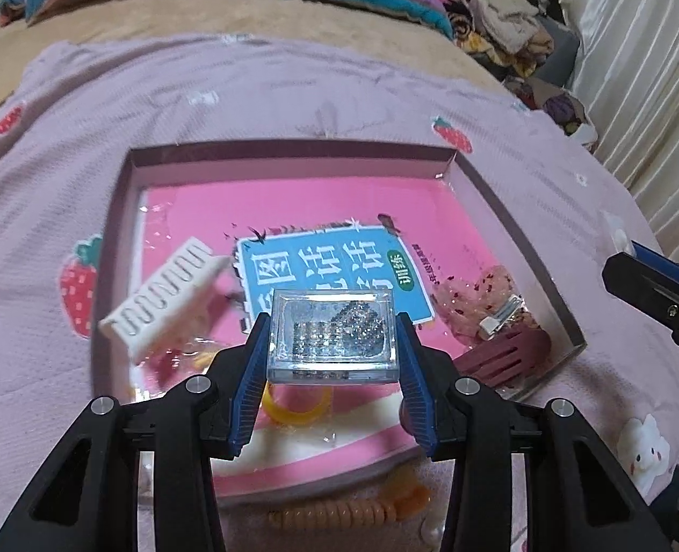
[request] How far is it from the surface at (48, 285) over to the surface at (177, 200) in metres? No need to be exact. Just the number.
[reply] 0.12
[request] Estimate the camera's range to the surface at (177, 200). In metres, please. No need to be exact. Just the number.
[reply] 0.22
[request] How far is the surface at (211, 331) to the surface at (428, 241) in metres? No need to be exact. Just the number.
[reply] 0.18
